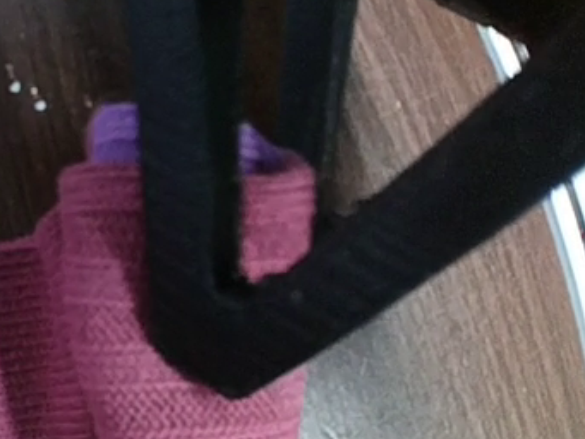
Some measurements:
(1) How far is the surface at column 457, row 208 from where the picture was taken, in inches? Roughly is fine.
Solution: 2 in or so.
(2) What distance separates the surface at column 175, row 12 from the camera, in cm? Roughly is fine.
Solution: The surface at column 175, row 12 sits about 5 cm away.
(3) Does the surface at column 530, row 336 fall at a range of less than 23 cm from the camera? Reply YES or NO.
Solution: YES
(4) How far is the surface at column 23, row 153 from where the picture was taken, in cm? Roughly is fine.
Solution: About 10 cm.
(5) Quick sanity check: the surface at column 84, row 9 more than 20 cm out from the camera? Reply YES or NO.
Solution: NO
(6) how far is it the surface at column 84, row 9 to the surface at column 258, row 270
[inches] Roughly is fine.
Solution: Just about 3 in.
